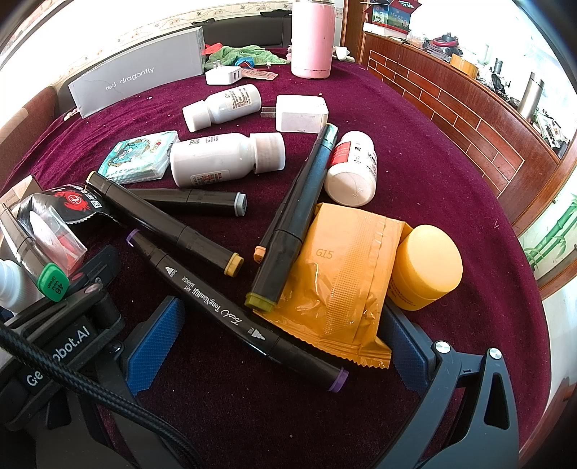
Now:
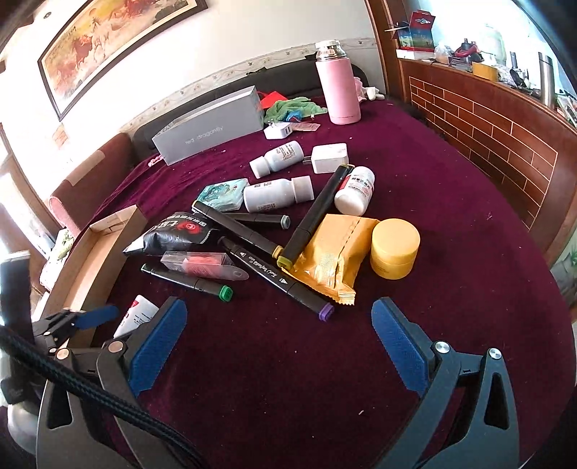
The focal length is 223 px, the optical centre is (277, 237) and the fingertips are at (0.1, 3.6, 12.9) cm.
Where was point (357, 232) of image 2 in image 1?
[388, 247]
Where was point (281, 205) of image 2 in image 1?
[232, 175]
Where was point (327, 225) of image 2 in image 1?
[326, 226]
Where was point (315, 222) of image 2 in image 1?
[306, 219]
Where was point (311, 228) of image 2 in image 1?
[302, 232]
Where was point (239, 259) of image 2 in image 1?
[166, 279]
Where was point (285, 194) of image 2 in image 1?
[240, 159]
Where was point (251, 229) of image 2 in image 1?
[179, 221]
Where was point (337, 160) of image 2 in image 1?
[315, 116]
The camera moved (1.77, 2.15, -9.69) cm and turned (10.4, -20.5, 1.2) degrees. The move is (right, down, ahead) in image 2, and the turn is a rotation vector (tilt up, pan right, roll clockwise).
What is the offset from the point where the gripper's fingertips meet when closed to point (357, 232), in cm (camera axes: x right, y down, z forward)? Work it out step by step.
In image 1: (388, 247)
Lens distortion: small
Corrected for the turn = (388, 247) rotated by (-10.4, 20.5, -1.2) degrees = (523, 295)
Shift in x = 523 - 357 = 166 px
Pixels from centre = 523 - 277 = 246 px
Depth = (focal length * move right - pixels from centre * move ahead) / shift = (223 * 1.77 - 246 * (-9.69)) / 166 = (394.71 - (-2383.74)) / 166 = 2778.45 / 166 = 16.7 cm
Right of the camera: about 6.4 cm
Down from the camera: about -0.4 cm
Offset = (right, down, depth) - fingertips = (6.4, -0.4, 16.7) - (0.1, 3.6, 12.9) = (6.3, -4.0, 3.8) cm
Between the fingers? no
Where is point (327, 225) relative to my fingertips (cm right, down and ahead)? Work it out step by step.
In image 1: (326, 226)
Lens distortion: small
Corrected for the turn = (326, 226) rotated by (-10.4, 20.5, -1.2) degrees = (422, 267)
Shift in x = 422 - 327 = 95 px
Pixels from centre = 422 - 277 = 145 px
Depth = (focal length * move right - pixels from centre * move ahead) / shift = (223 * 1.77 - 145 * (-9.69)) / 95 = (394.71 - (-1405.05)) / 95 = 1799.76 / 95 = 18.9 cm
Right of the camera: about 4.4 cm
Down from the camera: about -1.0 cm
Offset = (right, down, depth) - fingertips = (4.4, -1.0, 18.9) - (0.1, 3.6, 12.9) = (4.3, -4.6, 6.0) cm
Between the fingers? no
